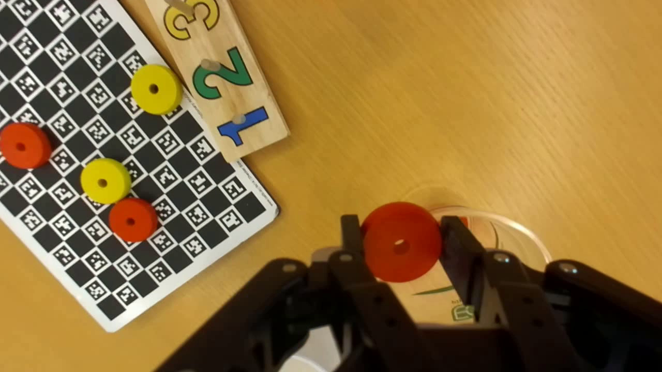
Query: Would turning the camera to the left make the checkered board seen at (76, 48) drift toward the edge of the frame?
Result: no
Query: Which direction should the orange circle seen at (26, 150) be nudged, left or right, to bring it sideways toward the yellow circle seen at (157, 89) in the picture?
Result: right
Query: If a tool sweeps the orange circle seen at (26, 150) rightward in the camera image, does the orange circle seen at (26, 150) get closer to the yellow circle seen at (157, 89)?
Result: yes
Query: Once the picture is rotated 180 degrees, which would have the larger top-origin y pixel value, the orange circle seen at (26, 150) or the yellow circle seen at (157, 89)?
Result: the yellow circle
